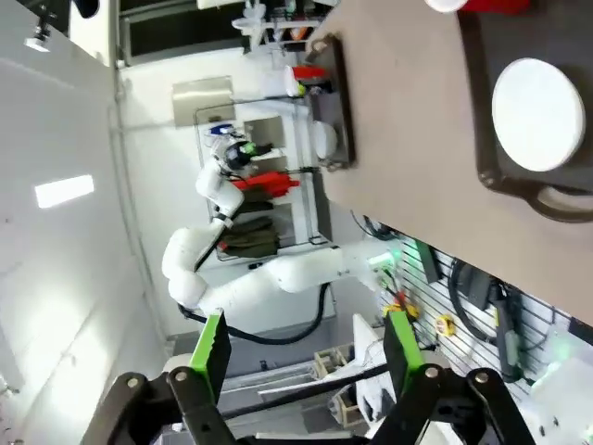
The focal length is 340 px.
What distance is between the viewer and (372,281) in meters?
1.071

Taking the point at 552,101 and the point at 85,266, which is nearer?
the point at 552,101

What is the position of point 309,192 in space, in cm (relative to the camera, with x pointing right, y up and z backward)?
(15.6, 45.5, -413.1)

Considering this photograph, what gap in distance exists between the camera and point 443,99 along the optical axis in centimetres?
47.2

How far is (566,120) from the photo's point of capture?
220mm

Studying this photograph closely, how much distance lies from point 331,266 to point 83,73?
2.704m

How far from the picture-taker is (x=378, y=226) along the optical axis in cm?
107.2

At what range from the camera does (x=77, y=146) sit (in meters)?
2.310

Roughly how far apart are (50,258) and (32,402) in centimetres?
99.8

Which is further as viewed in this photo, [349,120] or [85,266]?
[85,266]

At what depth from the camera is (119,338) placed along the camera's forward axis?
288.3 centimetres

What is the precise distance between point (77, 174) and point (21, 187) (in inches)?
31.56

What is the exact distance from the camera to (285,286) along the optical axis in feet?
3.372

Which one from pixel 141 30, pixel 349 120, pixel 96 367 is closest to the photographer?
pixel 349 120

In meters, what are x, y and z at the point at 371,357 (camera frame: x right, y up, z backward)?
(0.278, -0.482, -1.185)

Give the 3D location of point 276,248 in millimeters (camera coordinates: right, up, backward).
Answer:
(-265, -251, -4290)

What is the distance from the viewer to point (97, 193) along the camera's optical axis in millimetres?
2731

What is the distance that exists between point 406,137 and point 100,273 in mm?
2963

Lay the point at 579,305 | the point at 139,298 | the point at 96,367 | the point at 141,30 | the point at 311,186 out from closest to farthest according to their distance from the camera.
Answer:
the point at 579,305 < the point at 96,367 < the point at 141,30 < the point at 139,298 < the point at 311,186

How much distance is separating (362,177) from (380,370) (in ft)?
1.594

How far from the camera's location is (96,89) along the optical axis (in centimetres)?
254.6

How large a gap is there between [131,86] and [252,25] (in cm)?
179.4
